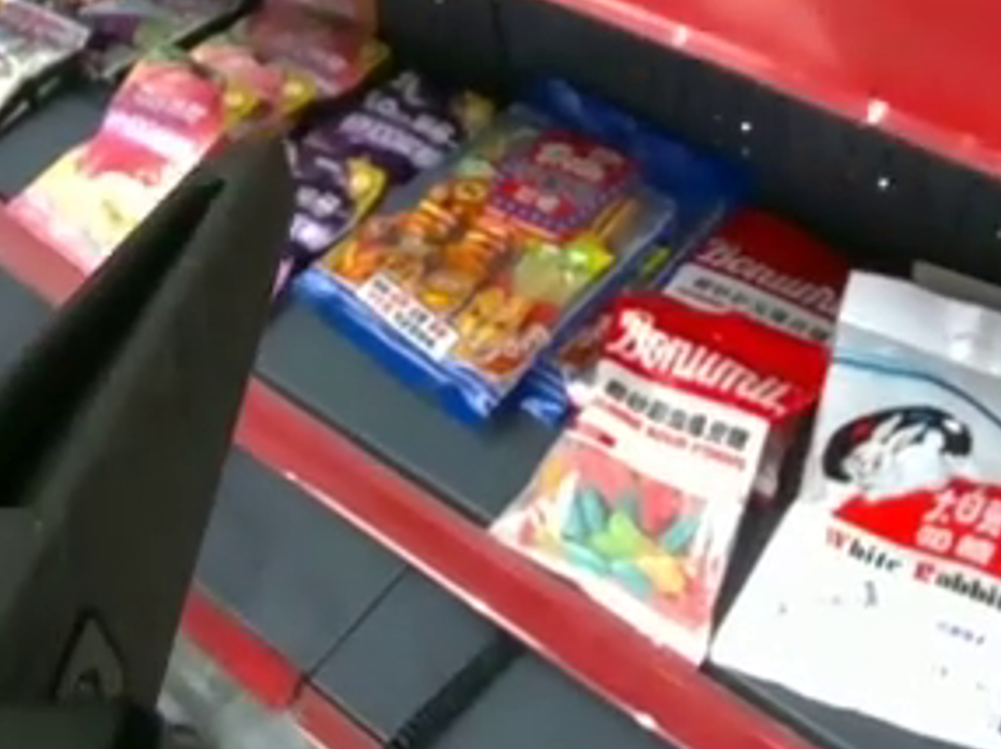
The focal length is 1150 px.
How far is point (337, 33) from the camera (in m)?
0.912
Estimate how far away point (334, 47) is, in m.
0.901
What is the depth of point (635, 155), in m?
0.762
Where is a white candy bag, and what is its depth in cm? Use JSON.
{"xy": [880, 614], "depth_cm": 54.2}
